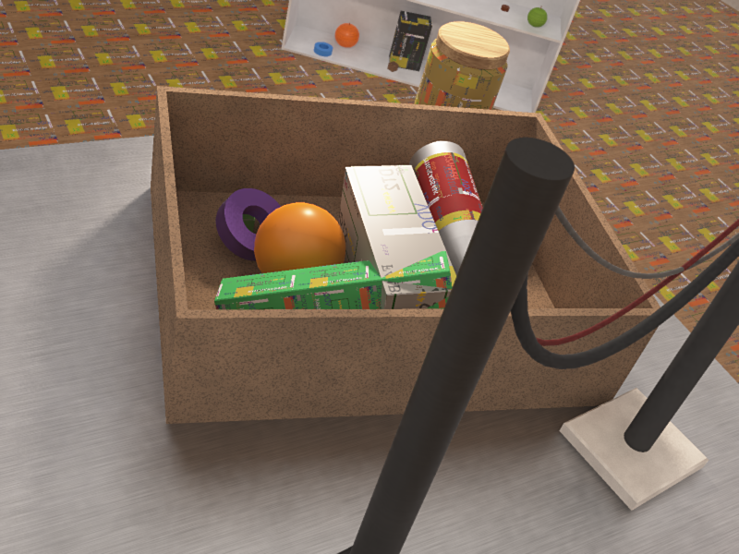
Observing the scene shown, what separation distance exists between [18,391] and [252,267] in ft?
0.806

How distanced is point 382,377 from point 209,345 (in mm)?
149

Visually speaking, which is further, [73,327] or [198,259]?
[198,259]

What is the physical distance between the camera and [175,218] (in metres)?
0.689

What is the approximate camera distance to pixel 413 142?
0.921 m

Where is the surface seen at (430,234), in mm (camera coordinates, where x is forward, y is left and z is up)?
(765, -53, 37)

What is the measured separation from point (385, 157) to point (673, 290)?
1611 mm

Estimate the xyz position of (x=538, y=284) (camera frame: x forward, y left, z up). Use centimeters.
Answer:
(91.5, -17.5, -0.8)

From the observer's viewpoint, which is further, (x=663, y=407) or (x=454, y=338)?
(x=663, y=407)

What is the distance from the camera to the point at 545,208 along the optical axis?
14.38 inches

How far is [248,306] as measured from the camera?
723 millimetres

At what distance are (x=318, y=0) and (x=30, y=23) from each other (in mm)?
891

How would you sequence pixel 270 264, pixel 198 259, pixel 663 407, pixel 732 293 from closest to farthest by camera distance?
pixel 732 293, pixel 663 407, pixel 270 264, pixel 198 259

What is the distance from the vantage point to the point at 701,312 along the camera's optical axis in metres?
2.280

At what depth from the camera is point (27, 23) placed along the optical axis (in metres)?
2.597

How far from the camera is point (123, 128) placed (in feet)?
7.612

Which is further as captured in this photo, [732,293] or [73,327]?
[73,327]

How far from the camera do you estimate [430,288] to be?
2.344 ft

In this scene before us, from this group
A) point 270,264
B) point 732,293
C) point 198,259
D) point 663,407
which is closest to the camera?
point 732,293

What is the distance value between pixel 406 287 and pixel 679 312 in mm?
1729

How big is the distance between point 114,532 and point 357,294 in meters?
0.258

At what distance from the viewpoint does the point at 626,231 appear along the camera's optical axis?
2479 millimetres

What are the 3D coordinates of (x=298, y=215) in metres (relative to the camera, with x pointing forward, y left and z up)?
(0.775, 0.062, 0.054)
